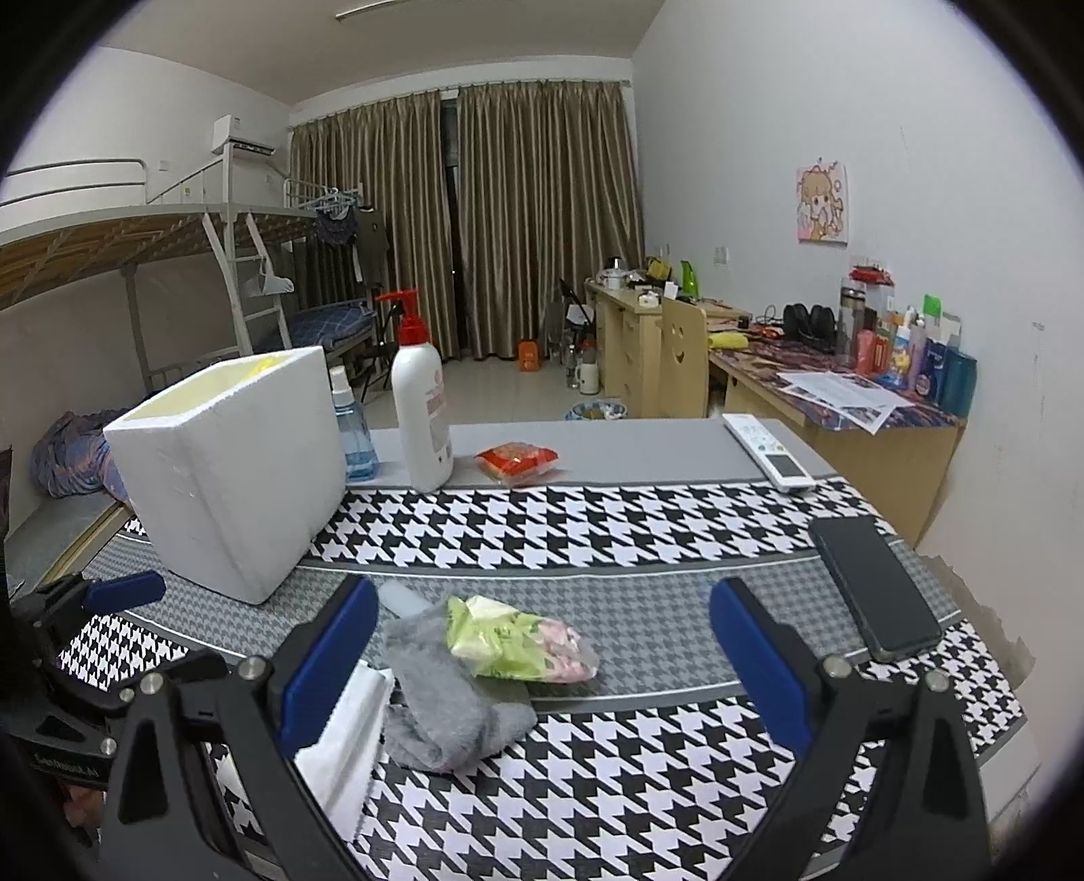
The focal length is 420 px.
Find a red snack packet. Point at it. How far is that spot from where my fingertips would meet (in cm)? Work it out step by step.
Where the fingertips would meet: at (545, 576), depth ~ 12.9 cm
Red snack packet: at (517, 461), depth ~ 41.9 cm
Forward = object depth - fingertip depth = 41.9 - 12.9 = 29.0 cm
Right of the fingertips ~ -2.6 cm
Down from the fingertips ~ -3.6 cm
Distance = sqrt(forward**2 + right**2 + down**2) = sqrt(29.0**2 + (-2.6)**2 + (-3.6)**2) = 29.3 cm
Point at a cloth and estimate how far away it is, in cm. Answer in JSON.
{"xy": [345, 739], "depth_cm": 16.4}
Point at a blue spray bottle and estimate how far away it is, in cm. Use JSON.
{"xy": [353, 434], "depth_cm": 42.7}
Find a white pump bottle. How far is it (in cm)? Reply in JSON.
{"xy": [421, 406], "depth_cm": 37.7}
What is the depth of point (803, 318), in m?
1.04
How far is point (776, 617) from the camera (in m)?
0.25
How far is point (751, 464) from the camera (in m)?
0.45
